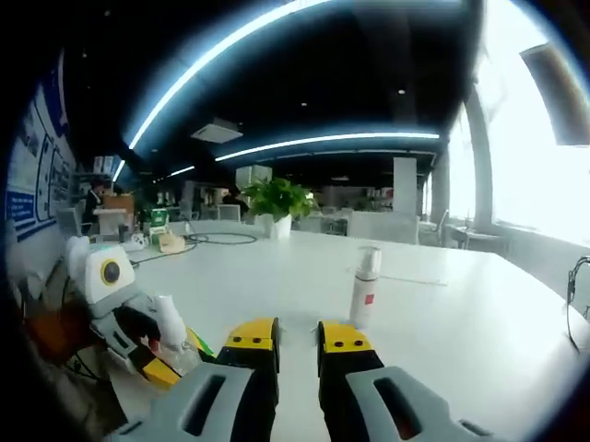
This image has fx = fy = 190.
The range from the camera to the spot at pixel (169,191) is 454 cm.
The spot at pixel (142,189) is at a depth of 401 cm.
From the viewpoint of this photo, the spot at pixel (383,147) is 404 cm away.
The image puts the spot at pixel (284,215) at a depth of 94 cm.
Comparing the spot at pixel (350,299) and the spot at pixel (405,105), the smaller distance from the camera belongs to the spot at pixel (350,299).
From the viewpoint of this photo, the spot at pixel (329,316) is 30 cm away.
